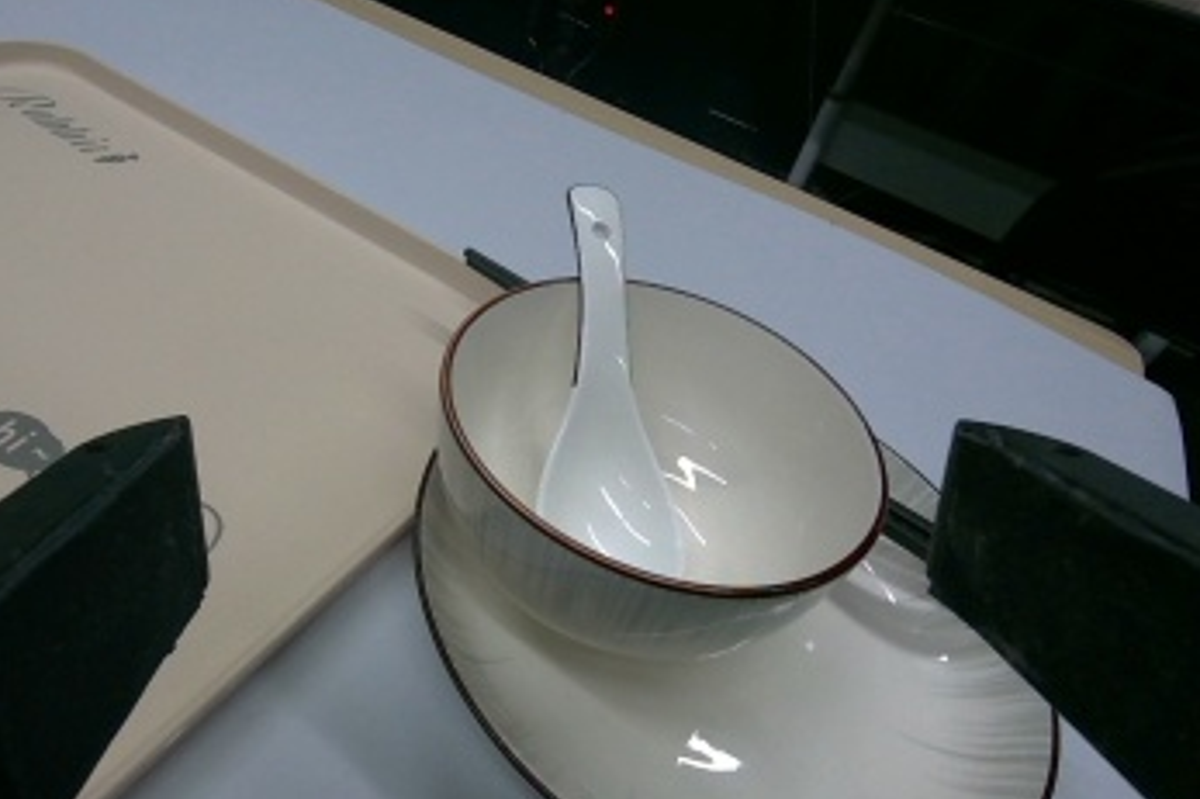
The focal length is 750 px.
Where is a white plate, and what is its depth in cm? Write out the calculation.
Location: (866, 714)
Opposite edges: (433, 630), (1052, 723)
Apparent span = √((1052 − 433)² + (723 − 630)²) = 626 px
Physical span ≈ 16.5 cm
Distance from the camera = focal length × physical span / apparent span = 750 × 16.5 / 626 = 19.8 cm
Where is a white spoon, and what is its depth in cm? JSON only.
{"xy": [600, 492], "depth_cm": 21.8}
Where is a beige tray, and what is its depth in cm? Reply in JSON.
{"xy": [50, 261], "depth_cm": 29.9}
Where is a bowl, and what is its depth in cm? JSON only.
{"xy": [769, 458], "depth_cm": 22.7}
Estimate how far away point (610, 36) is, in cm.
195.4
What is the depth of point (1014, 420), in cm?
34.7
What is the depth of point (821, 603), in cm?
23.9
